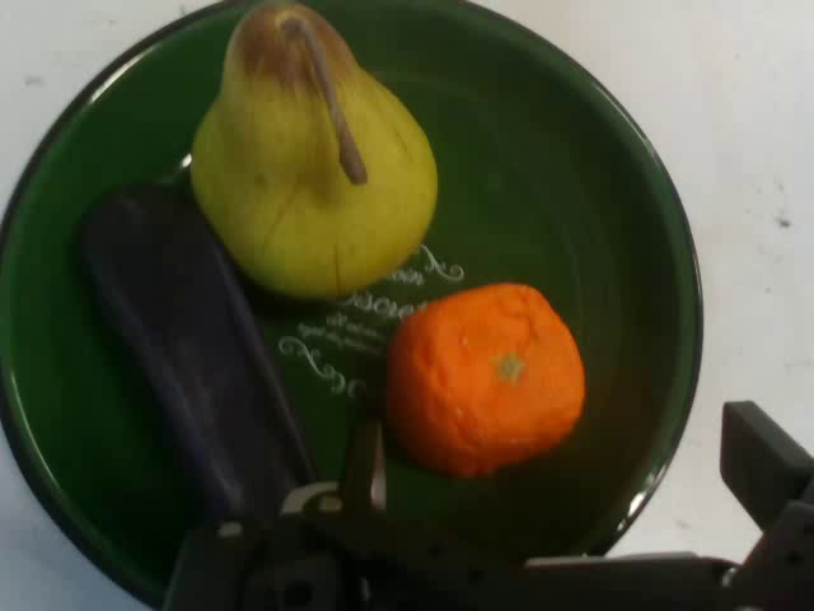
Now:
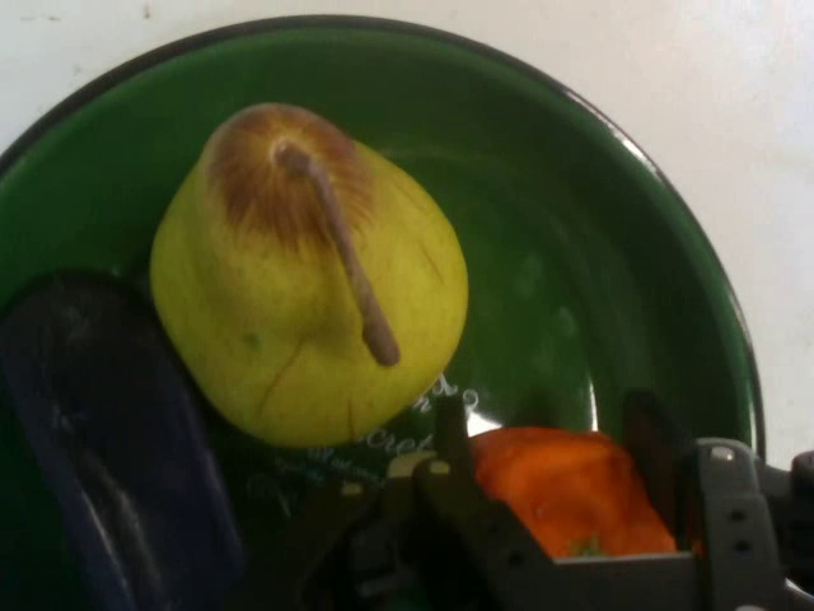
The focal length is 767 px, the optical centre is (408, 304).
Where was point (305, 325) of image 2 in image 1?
[301, 163]
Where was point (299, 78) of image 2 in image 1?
hidden
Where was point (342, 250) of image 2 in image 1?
[325, 89]
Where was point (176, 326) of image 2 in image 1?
[205, 193]
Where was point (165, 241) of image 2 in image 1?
[200, 129]
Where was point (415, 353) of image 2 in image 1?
[387, 207]
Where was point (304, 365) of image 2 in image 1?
[301, 205]
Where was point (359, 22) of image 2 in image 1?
out of view
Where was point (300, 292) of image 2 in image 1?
[297, 131]
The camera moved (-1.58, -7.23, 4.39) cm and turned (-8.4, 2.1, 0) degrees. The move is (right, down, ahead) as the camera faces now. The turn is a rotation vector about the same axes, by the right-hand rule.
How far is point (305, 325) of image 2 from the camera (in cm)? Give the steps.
Match in image 1: (301, 163)
Lens distortion: small
Without the rotation = (301, 163) rotated by (8.4, -2.1, 0) degrees = (267, 41)
Parallax in y = 41 - 325 = -284 px
Pixels from centre = 41 - 304 = -263 px
Depth = (focal length * move down - pixels from centre * move ahead) / parallax = (767 * (-7.23) - (-263) * 4.39) / (-284) = (-5545.41 - (-1154.57)) / (-284) = -4390.84 / (-284) = 15.5 cm
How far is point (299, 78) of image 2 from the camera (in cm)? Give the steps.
Match in image 1: hidden, so can't triangulate
Depth ≈ 21.0 cm
